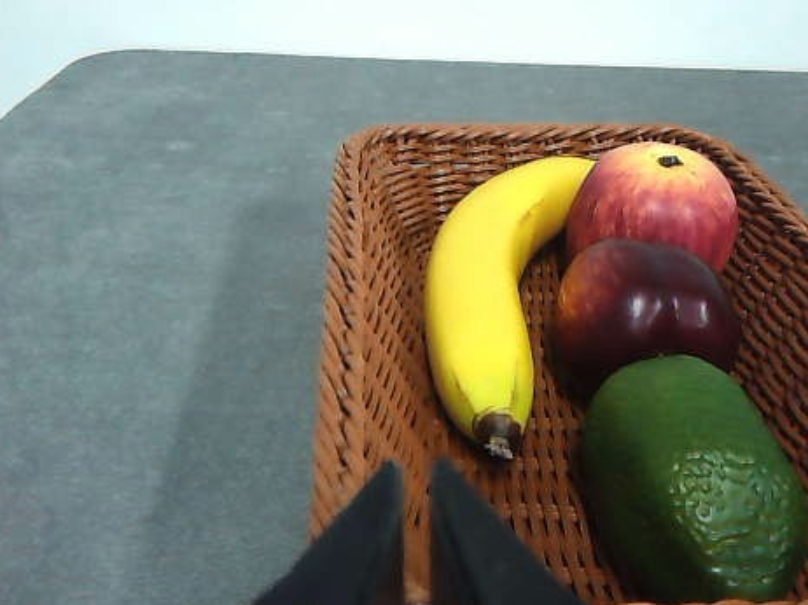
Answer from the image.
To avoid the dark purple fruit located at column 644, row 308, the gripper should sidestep left.
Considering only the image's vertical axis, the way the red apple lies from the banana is up.
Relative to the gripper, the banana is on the right.
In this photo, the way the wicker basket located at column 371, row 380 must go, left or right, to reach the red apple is right.
